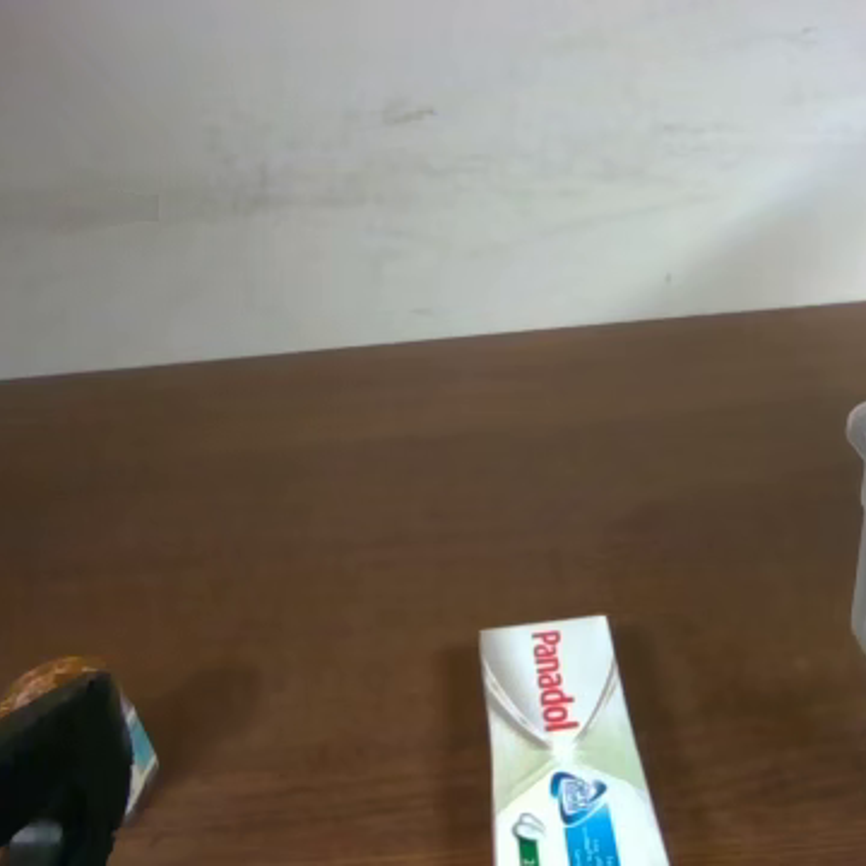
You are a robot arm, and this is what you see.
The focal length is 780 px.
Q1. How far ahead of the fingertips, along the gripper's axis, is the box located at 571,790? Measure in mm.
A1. 96

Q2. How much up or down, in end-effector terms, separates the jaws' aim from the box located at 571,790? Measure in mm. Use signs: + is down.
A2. 131

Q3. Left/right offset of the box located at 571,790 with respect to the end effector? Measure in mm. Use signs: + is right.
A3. 19

